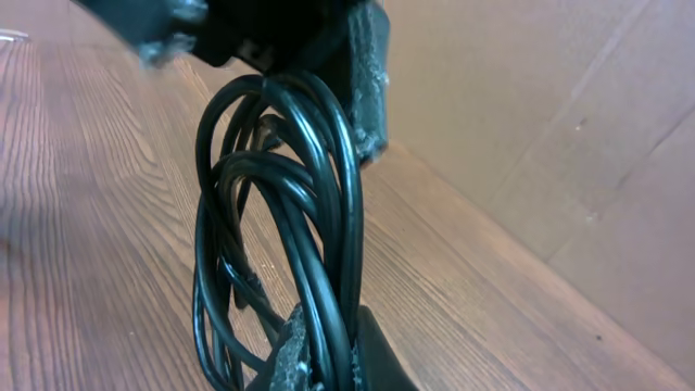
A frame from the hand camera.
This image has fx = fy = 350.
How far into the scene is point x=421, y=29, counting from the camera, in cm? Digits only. 77.5
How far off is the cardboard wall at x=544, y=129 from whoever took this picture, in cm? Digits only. 60.6
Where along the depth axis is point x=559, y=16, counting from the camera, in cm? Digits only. 56.9
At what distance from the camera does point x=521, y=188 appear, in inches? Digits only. 25.5
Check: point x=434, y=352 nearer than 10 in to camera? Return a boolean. False
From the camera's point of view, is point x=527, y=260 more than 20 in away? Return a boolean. True
